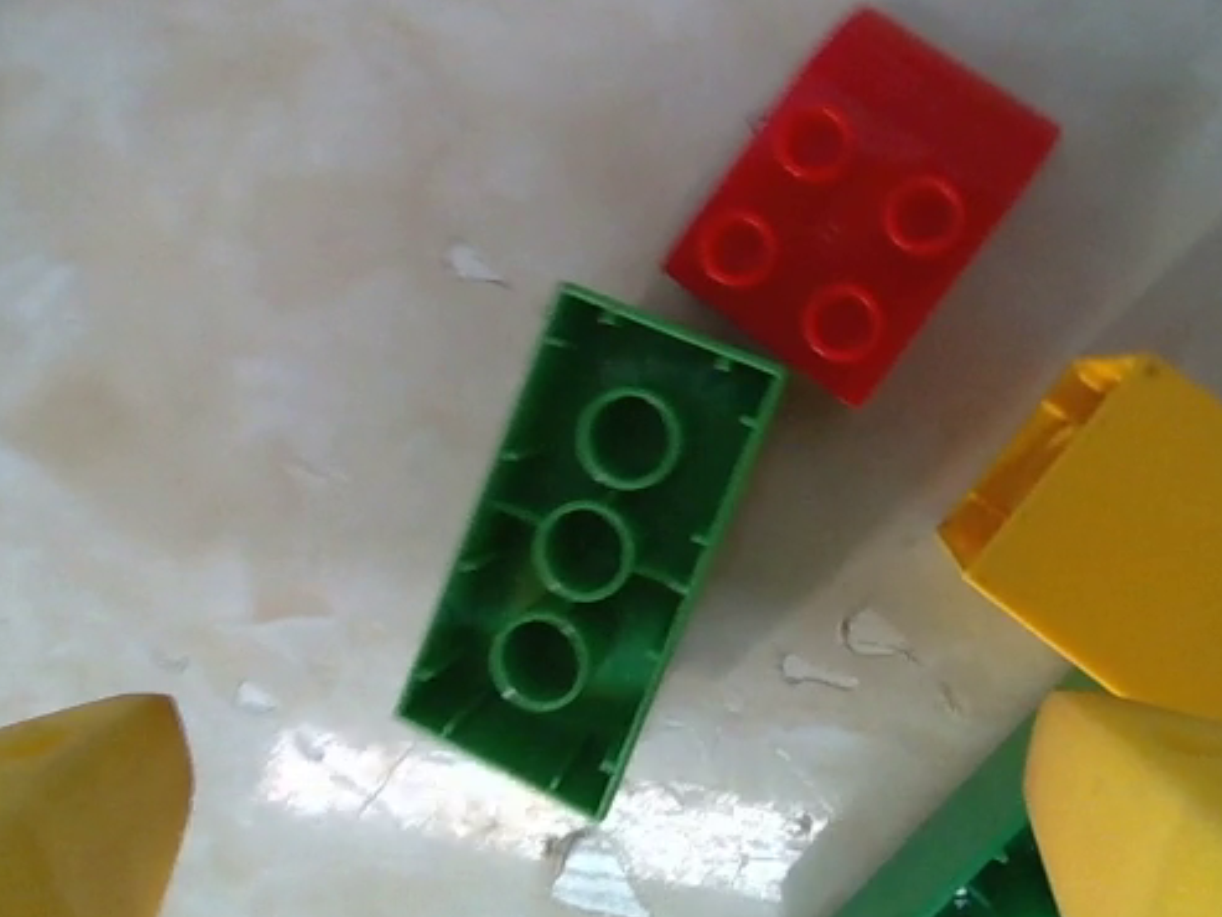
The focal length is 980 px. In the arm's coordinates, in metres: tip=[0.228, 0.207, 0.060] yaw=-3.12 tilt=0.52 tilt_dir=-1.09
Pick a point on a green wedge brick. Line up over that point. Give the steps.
Green wedge brick: at (640, 415)
Spot straight below the gripper: (676, 647)
Gap right in the picture ≈ -0.005 m
Gap up in the picture ≈ 0.030 m
Picture right, in the arm's axes = (cos(yaw), sin(yaw)) = (cos(-3.12), sin(-3.12)) = (-1.000, -0.022)
Picture up, in the arm's axes = (-sin(yaw), cos(yaw)) = (0.022, -1.000)
Move = gap right × picture right + gap up × picture up = -0.005 × (-1.000, -0.022) + 0.030 × (0.022, -1.000) = (0.006, -0.030) m
Goal = tip + move = (0.228, 0.207) + (0.006, -0.030) = (0.234, 0.177) m
Distance to move = √(0.006² + (-0.030)²) = 0.031 m
Lined up before the move (within 0.02 m)? 0.031 ≥ 0.02, so no
